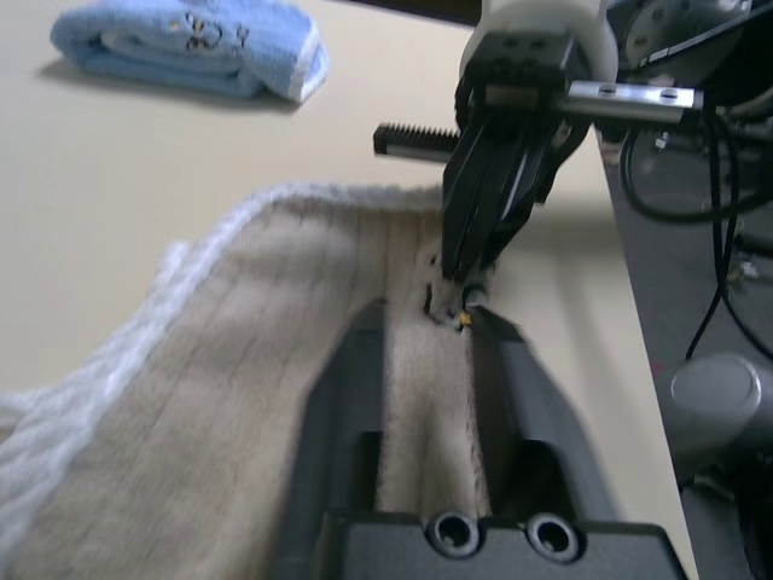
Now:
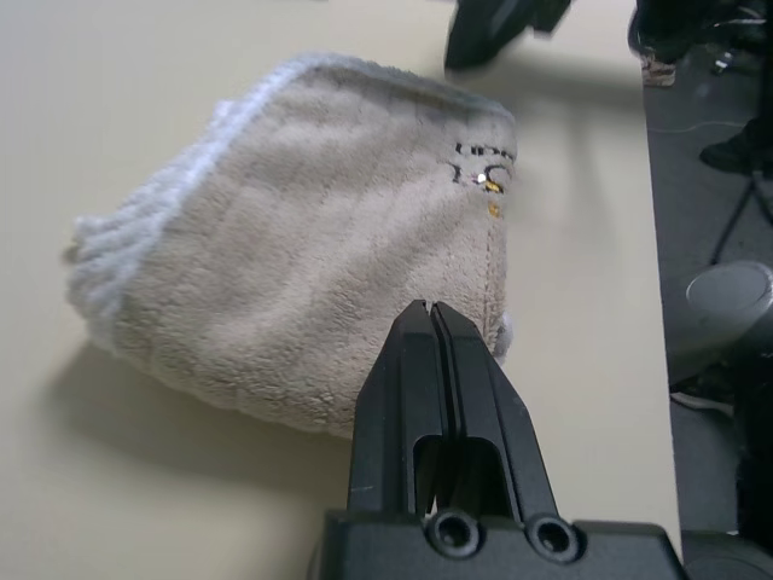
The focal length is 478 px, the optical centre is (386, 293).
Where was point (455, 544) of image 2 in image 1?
on the gripper
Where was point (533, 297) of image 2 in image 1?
hidden
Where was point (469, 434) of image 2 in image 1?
on the gripper
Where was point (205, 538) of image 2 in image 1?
out of view
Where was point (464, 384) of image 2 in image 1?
on the gripper
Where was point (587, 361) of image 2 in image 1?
hidden
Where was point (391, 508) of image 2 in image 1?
on the gripper
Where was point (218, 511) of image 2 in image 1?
out of view
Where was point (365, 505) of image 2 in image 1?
on the gripper
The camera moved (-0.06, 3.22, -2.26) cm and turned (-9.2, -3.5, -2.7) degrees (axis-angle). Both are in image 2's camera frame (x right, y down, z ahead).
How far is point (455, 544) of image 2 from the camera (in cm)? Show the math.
Same point in image 1: it moves with the camera, so can't triangulate
Depth ~ 6.2 cm
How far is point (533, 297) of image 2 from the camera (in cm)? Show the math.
Same point in image 1: hidden, so can't triangulate
Depth ~ 21.0 cm
